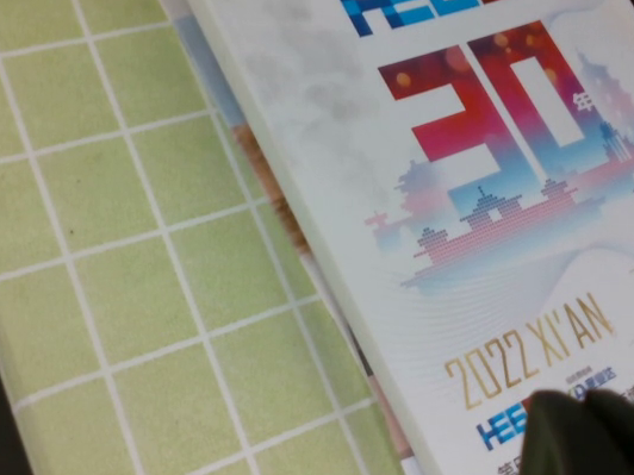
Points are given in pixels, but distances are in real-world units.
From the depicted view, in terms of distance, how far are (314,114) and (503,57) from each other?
0.340ft

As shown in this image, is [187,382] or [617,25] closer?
[187,382]

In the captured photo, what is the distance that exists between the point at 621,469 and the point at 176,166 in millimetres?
251

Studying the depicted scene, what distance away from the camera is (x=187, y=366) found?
0.282 meters

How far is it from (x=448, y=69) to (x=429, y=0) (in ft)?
0.125

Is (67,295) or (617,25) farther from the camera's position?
(617,25)

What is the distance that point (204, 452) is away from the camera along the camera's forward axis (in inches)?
10.71

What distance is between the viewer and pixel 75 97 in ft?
1.022

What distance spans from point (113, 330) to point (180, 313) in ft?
0.088

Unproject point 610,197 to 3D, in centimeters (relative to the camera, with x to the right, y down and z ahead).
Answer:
(13.1, -1.8, 33.1)

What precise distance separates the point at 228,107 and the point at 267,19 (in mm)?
41

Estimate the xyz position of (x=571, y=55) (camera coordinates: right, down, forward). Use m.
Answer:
(0.122, -0.088, 0.357)

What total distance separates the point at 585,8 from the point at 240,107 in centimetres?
18.7

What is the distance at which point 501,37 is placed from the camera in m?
0.349

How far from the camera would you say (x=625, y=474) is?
87 millimetres

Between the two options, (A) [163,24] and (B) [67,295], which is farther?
(A) [163,24]

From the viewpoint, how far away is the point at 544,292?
302 mm

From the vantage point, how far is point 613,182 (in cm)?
33.4

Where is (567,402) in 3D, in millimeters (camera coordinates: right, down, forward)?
(37, 24, 108)

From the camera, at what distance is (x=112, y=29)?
32.8 cm

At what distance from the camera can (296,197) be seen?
0.944ft
